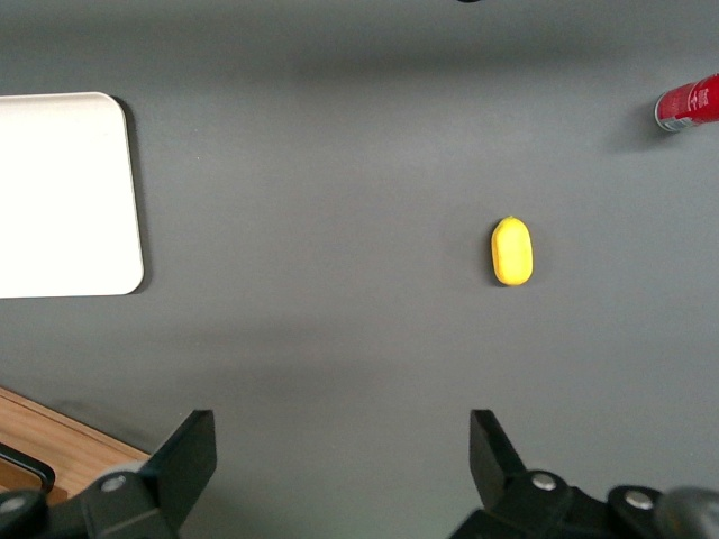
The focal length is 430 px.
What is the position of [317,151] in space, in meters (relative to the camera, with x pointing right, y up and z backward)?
(-0.061, 0.154, -0.559)

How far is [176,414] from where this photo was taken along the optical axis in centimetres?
62.3

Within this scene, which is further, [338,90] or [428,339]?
[428,339]

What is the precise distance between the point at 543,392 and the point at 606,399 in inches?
3.51

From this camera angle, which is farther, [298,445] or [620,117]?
[298,445]

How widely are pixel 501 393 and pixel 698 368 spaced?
271 mm

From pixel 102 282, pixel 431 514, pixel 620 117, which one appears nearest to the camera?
pixel 620 117

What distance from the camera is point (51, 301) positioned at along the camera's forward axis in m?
0.601

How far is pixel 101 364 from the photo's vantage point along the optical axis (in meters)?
0.614

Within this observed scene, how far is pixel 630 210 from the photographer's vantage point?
56.0 cm

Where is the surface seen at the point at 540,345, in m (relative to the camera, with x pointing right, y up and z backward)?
(0.241, -0.104, -0.592)

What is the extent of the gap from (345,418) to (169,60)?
532 mm

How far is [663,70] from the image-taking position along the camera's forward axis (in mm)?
532

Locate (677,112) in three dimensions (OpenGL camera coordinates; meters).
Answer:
(0.367, 0.184, -0.502)

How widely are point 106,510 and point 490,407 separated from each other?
1.930 ft

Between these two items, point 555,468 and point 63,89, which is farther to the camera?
point 555,468

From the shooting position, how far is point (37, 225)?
584 millimetres

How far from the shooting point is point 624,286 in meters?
0.576

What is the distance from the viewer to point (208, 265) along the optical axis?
58.7cm

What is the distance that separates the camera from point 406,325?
0.593 metres

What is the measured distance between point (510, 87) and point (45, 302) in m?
0.691

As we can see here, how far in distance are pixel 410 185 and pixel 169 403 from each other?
1.510 ft

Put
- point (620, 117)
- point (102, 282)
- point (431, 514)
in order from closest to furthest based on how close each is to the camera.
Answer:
1. point (620, 117)
2. point (102, 282)
3. point (431, 514)
